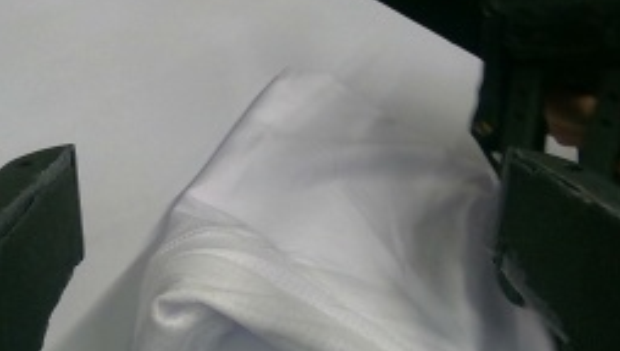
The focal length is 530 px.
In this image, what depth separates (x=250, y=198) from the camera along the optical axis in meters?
0.234

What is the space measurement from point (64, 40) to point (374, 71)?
0.207 metres

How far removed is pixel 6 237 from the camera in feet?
0.223

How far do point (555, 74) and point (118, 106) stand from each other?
7.30 inches

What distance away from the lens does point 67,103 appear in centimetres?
22.3

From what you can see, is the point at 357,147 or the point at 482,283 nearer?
the point at 482,283

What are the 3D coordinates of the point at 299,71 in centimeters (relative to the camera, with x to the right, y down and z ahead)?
(-0.8, -6.4, 32.7)

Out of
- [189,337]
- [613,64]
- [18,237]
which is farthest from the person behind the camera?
[613,64]

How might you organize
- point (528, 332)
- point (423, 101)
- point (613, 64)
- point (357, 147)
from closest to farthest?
point (613, 64), point (528, 332), point (357, 147), point (423, 101)

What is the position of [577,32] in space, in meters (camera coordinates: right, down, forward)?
(0.095, -0.052, 0.201)

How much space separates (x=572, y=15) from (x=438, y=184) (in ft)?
0.442

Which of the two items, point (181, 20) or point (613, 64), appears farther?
point (181, 20)

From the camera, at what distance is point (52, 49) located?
9.53 inches

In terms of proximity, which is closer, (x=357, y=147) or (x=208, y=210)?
(x=208, y=210)

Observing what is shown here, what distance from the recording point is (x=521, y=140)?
0.210 metres

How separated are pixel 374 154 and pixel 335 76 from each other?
7.2 centimetres

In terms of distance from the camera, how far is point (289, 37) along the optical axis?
35.6cm

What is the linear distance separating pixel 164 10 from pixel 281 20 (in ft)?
0.294

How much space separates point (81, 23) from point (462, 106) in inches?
10.37

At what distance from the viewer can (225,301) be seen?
14.1 cm

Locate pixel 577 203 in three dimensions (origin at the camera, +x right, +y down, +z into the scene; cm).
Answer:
(3.9, 0.4, 8.3)

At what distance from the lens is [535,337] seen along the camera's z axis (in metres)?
0.247

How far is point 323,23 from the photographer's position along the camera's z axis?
392 mm
